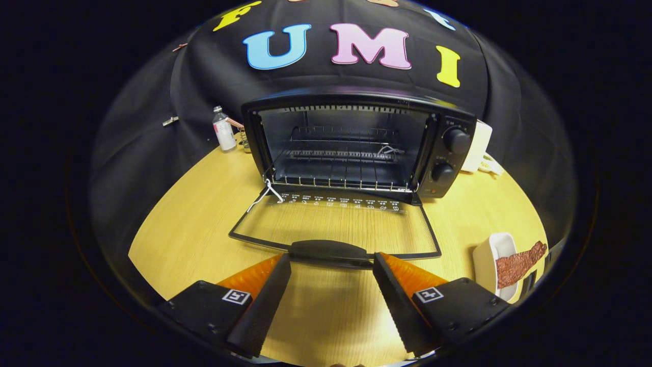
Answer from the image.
distance from camera to the surface at column 305, row 83?
[a] 27.3cm [b] 56.2cm [c] 13.2cm [d] 6.4cm
Answer:
[b] 56.2cm
Distance of the dropped door near column 333, row 224 from the lens?
[a] 49.6cm [b] 25.2cm
Answer:
[b] 25.2cm
How far apart, point to point, are the surface at column 259, row 216 and the dropped door near column 333, row 224?
[a] 13.2cm [b] 6.2cm
Answer:
[a] 13.2cm
Judge whether the surface at column 437, row 192 lies more than 40cm away from the camera.
[a] Yes [b] No
Answer:
[b] No
So which is further, the surface at column 259, row 216 or the surface at column 256, row 306?
[a] the surface at column 259, row 216 [b] the surface at column 256, row 306
Answer:
[a] the surface at column 259, row 216
Quick one: depth of the table near column 193, row 229?
[a] 24.7cm [b] 43.6cm [c] 7.9cm [d] 14.0cm
Answer:
[a] 24.7cm
Distance of the surface at column 220, row 111 from camera < 80cm?
[a] Yes [b] No
Answer:
[a] Yes
I want to know how far the surface at column 244, row 111 is from the camera.
[a] 28.3cm [b] 18.1cm [c] 68.9cm [d] 44.2cm
Answer:
[b] 18.1cm
